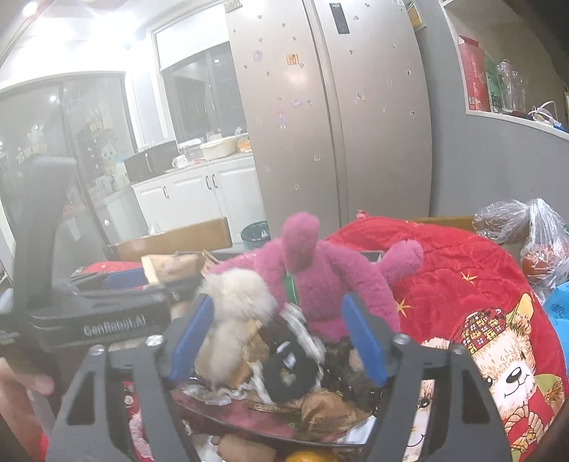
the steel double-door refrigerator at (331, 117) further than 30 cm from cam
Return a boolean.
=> true
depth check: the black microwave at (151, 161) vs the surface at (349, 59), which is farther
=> black microwave at (151, 161)
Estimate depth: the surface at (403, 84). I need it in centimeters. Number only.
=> 67.9
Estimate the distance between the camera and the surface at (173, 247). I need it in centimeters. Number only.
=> 54.9
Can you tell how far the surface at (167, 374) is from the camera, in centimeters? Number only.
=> 5.8
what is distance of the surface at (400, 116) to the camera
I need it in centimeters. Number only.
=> 76.6
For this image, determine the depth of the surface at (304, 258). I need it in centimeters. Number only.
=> 17.3
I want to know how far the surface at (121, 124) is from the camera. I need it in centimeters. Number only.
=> 158.4
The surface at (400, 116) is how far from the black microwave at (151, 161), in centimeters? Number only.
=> 177.9
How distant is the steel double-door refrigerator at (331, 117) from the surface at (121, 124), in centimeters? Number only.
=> 208.6
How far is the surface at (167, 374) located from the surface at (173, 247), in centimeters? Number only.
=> 55.2
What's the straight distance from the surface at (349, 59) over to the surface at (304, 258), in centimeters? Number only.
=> 98.2
